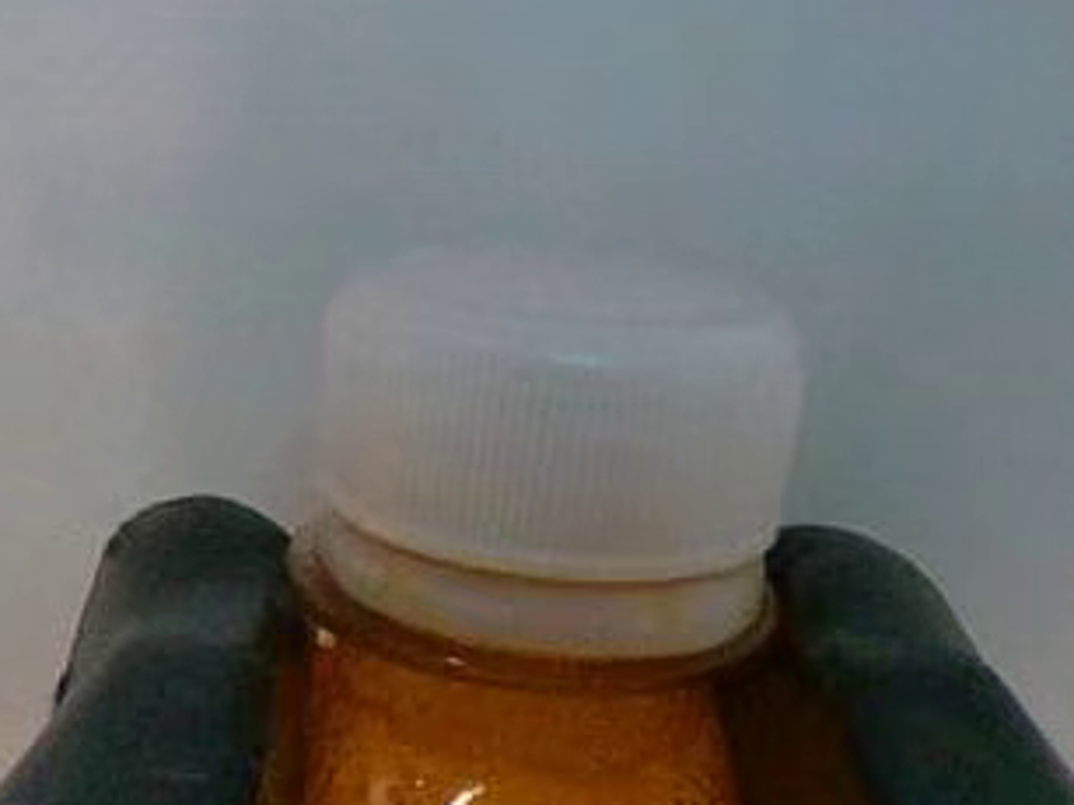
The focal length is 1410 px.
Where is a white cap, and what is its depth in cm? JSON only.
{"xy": [564, 418], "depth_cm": 7.6}
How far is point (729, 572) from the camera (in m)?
0.08
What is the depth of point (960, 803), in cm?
6.6
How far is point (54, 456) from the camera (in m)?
0.10
